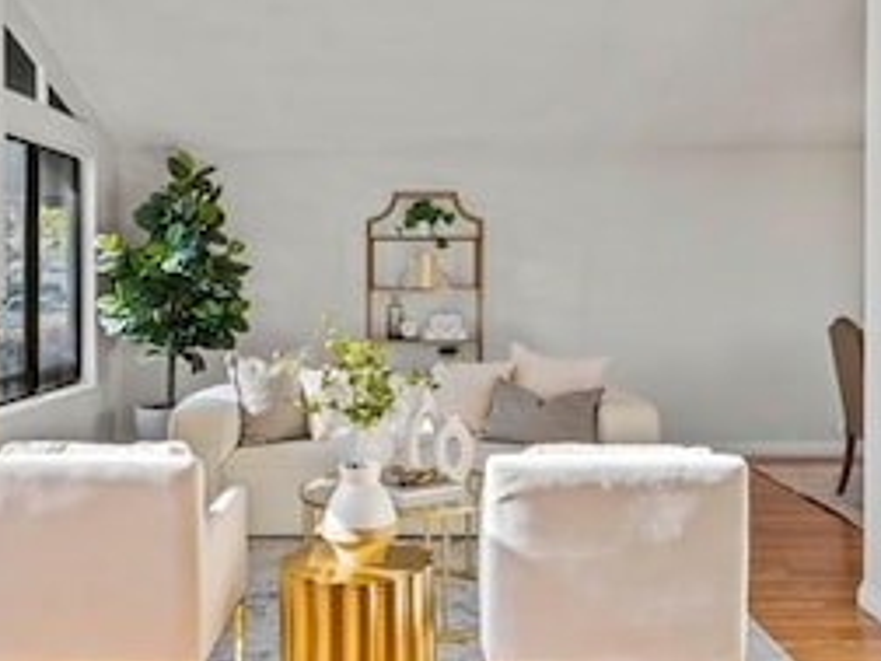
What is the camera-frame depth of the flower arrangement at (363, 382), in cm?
324.8
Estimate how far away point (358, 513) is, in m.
2.883
